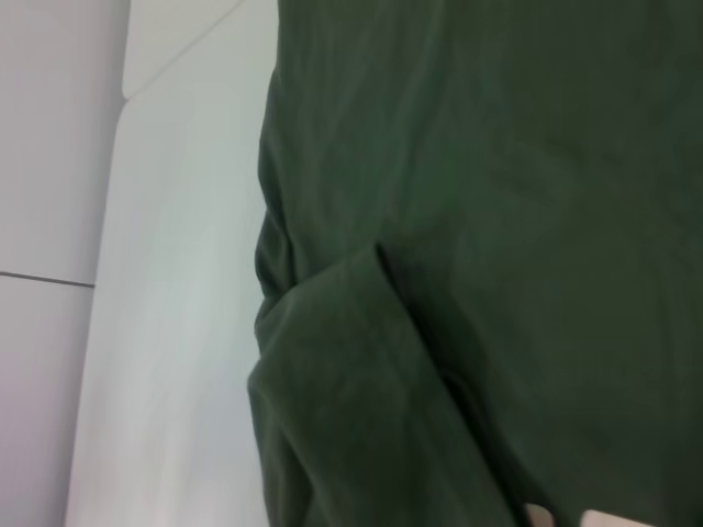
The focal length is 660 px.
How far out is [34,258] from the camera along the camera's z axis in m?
0.692

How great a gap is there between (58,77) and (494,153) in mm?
606

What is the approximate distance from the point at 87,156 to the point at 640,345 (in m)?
0.665

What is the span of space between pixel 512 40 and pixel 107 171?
0.580 meters

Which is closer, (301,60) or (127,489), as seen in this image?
(301,60)

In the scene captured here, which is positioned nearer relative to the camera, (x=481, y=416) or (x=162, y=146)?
(x=481, y=416)

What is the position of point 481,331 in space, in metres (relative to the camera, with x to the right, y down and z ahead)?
(0.047, 0.025, 0.256)

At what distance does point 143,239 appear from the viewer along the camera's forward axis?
24.04 inches

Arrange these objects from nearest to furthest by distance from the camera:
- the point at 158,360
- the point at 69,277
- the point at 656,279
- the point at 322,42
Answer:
the point at 656,279, the point at 322,42, the point at 158,360, the point at 69,277

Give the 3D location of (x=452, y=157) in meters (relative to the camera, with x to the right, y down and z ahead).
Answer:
(0.041, -0.047, 0.288)

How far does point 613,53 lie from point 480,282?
0.308 feet

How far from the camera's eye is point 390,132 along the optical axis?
12.81 inches

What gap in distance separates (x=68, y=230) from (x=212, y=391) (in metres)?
0.356

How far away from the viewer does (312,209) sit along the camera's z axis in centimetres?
36.7

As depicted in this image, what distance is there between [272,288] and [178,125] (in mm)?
265

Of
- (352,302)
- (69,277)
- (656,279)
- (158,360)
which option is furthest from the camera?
(69,277)

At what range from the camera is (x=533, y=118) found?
256mm

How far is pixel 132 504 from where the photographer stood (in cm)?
54.3

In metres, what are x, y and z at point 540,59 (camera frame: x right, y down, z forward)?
(0.070, -0.079, 0.257)

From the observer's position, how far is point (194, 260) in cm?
51.0

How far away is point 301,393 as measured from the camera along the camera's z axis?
0.262 m

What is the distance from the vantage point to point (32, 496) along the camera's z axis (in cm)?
67.8

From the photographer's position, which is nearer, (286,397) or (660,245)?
(660,245)
